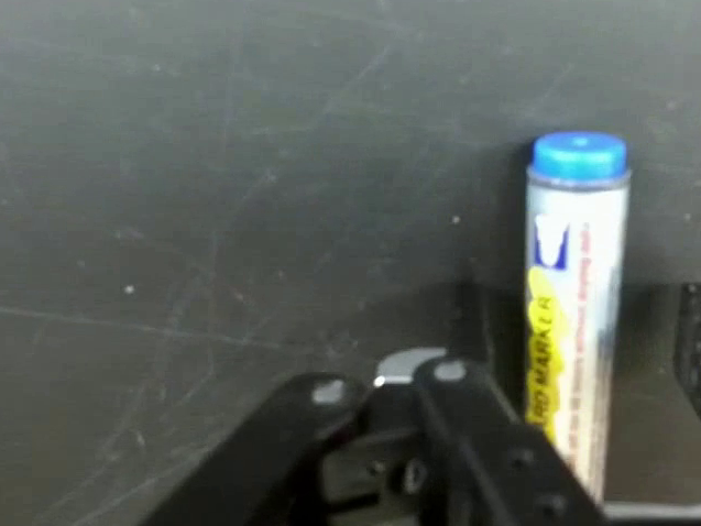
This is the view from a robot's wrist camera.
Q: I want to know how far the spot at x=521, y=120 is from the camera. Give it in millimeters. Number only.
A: 159
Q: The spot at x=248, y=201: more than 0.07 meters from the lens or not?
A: Yes.
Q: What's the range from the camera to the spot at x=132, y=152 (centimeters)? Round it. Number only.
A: 16
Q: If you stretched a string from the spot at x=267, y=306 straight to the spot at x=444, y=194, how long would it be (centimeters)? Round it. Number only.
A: 4
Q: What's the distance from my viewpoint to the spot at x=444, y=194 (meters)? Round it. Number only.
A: 0.16
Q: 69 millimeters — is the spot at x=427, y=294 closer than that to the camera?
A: No.
